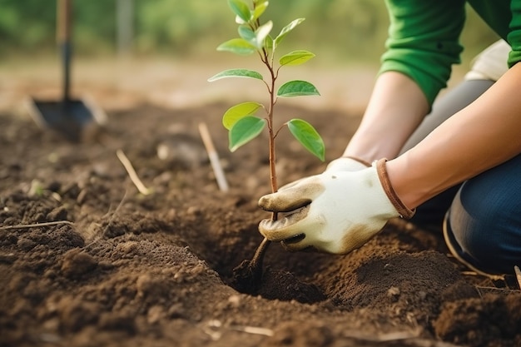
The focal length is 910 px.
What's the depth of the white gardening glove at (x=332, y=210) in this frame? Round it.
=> 1.2 m.
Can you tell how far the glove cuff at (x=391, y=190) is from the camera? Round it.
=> 1.2 m.
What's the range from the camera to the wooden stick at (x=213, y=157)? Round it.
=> 1.7 m.
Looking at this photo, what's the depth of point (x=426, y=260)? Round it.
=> 1.2 m.
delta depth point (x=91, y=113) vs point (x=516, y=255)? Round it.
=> 0.8 m.
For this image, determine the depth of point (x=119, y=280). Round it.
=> 1.1 m.
